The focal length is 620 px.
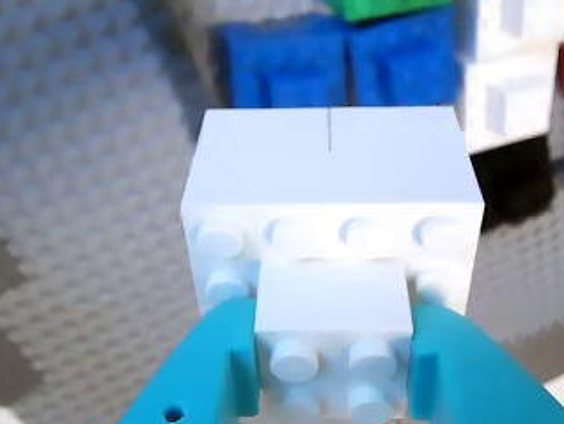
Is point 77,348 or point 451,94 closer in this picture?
point 451,94

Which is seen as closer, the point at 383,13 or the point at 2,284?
the point at 383,13

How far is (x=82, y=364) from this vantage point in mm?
222

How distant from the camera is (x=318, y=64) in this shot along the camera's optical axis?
0.510ft

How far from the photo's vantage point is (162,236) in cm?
20.0

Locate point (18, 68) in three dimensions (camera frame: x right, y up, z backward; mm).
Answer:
(-68, 37, -160)

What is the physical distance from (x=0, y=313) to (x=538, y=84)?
0.18 meters

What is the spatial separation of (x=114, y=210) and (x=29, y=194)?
0.95 inches

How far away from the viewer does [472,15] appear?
6.56 inches

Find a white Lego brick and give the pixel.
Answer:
(330,215)

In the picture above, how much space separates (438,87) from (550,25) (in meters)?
0.04

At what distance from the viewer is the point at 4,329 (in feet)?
0.67

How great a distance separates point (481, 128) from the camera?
0.609ft

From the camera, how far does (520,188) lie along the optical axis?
19.8 cm

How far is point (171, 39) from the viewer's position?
0.17 m

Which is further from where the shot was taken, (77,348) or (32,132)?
(77,348)

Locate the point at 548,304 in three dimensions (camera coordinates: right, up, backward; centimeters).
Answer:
(12.0, -4.1, -28.2)

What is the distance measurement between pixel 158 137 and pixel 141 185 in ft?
0.06
